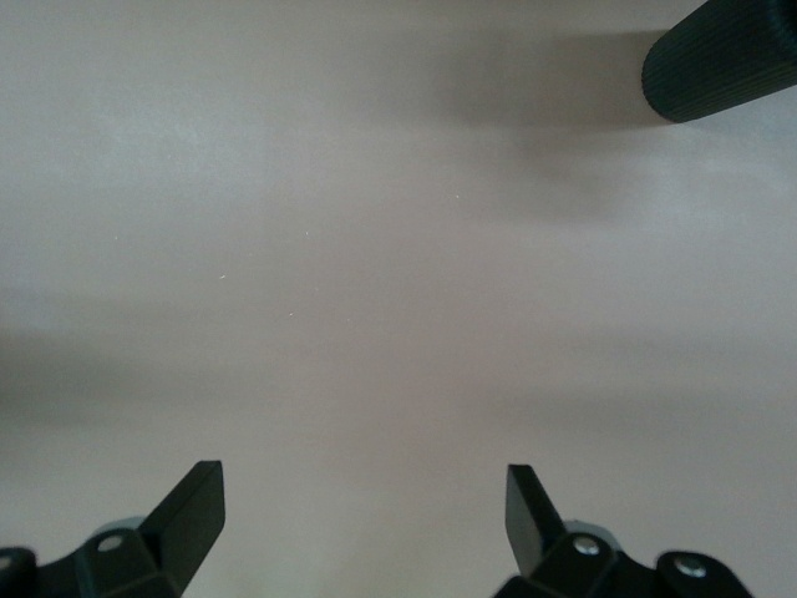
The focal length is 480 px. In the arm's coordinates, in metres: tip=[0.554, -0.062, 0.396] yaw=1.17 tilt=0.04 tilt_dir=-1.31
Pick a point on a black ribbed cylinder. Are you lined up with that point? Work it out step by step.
Black ribbed cylinder: at (729, 55)
Where the gripper would land: (400, 303)
Error right in the image ≈ 0.253 m
Error up in the image ≈ 0.209 m
Image right, in the arm's axes = (cos(yaw), sin(yaw)) = (cos(1.17), sin(1.17)) = (0.390, 0.921)
Image up, in the arm's axes = (-sin(yaw), cos(yaw)) = (-0.921, 0.390)
Move = error right × image right + error up × image up = 0.253 × (0.390, 0.921) + 0.209 × (-0.921, 0.390) = (-0.094, 0.315) m
Target = tip + move = (0.554, -0.062) + (-0.094, 0.315) = (0.460, 0.253) m
Distance to move = √((-0.094)² + 0.315²) = 0.329 m
Lined up (within 0.02 m)? 0.329 ≥ 0.02, so no
